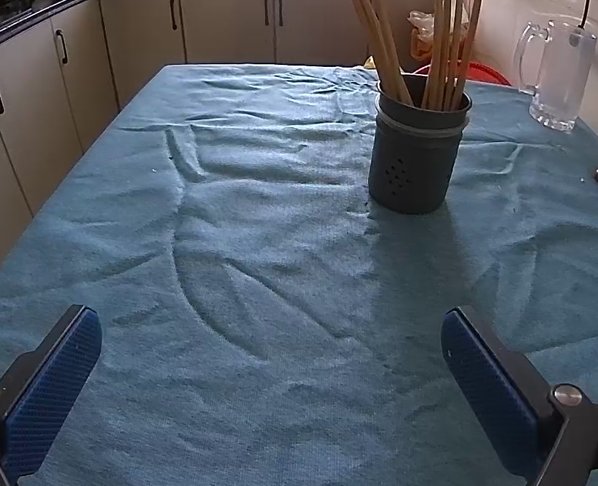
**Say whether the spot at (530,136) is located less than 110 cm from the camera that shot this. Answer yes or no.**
yes

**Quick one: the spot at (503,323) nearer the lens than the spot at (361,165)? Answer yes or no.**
yes

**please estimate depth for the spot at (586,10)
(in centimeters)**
54.9 cm or so.

